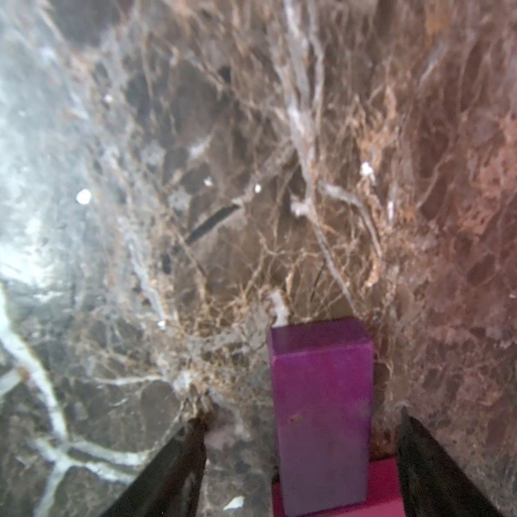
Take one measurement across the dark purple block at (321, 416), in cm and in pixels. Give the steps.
Actual size ≈ 2.9 cm
Edge pixels: (275, 421), (372, 412)
Size in pixels = √((372 - 275)² + (421 - 412)²) = 97 px
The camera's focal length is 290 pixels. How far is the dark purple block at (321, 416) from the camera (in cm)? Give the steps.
Distance from the camera = focal length · actual size / size in pixels = 290 · 2.9 / 97 = 8.7 cm
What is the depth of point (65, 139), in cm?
6.6
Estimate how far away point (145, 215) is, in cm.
7.4
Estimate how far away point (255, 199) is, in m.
0.08
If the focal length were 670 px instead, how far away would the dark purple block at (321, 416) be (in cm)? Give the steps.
Distance from the camera = focal length · actual size / size in pixels = 670 · 2.9 / 97 = 20.0 cm
